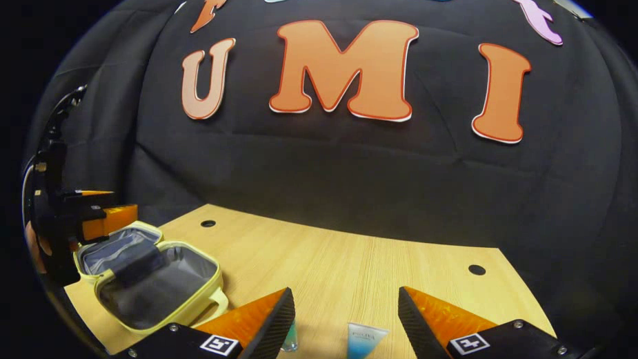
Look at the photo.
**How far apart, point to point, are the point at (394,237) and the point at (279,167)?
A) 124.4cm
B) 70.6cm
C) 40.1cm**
C

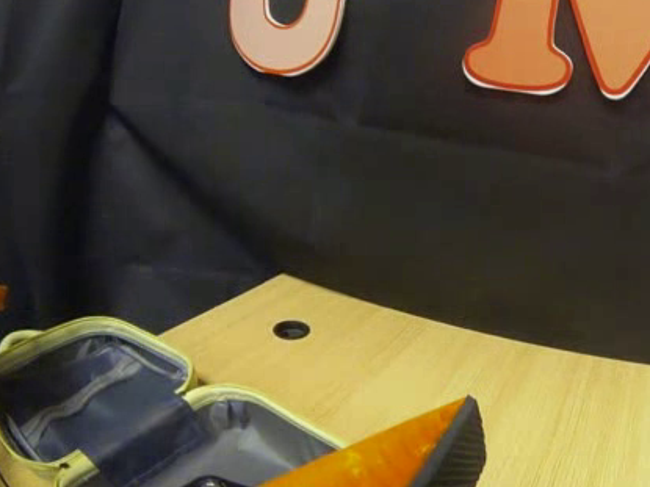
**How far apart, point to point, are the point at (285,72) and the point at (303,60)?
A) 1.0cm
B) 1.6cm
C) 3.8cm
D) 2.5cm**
C

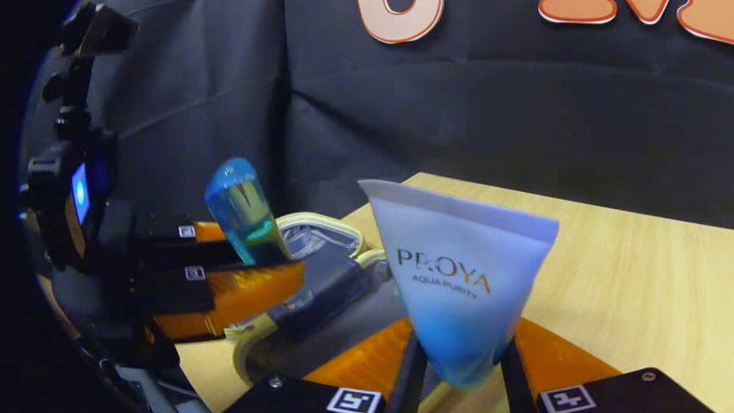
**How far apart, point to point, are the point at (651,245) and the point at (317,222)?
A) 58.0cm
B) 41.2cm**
A

